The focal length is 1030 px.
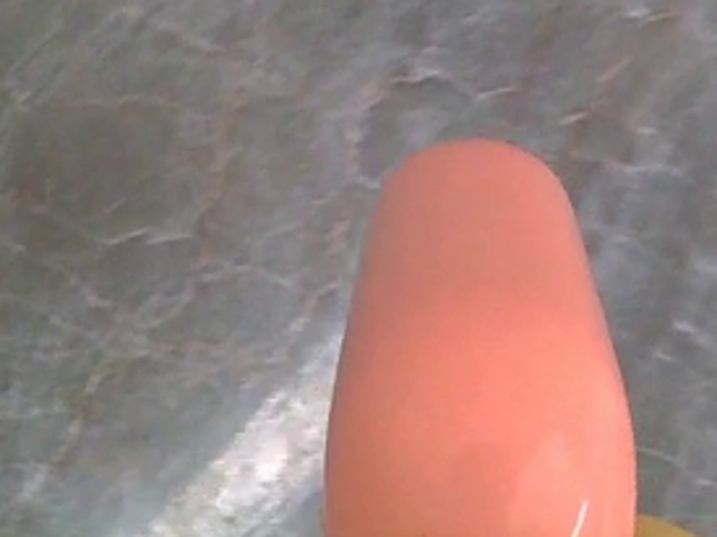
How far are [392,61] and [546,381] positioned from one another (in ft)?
0.35

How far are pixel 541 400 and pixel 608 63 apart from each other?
0.13 m

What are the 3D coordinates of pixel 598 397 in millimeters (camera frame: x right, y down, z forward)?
(16, 8, 66)

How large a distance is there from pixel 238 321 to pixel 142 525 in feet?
0.11

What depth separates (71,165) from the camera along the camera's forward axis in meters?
0.14

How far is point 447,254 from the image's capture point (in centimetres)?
7.4

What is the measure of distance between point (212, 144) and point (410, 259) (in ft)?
0.28

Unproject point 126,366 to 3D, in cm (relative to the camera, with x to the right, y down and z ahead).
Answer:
(-3.3, 1.4, 15.3)

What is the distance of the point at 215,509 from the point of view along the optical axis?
163 mm

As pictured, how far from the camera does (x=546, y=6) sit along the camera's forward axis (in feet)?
0.58

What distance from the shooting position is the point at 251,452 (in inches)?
6.46

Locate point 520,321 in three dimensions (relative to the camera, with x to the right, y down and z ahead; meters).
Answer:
(0.011, 0.004, 0.068)

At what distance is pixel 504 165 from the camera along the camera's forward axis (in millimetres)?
83

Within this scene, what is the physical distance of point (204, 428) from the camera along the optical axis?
0.16 meters

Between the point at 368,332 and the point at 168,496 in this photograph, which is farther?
the point at 168,496

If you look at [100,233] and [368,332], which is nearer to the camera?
[368,332]

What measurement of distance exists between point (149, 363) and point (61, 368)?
1.3 cm

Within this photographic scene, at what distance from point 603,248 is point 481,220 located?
0.396 ft

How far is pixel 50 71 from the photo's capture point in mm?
141

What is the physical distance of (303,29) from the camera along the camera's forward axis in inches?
6.16

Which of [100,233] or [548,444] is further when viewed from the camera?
[100,233]
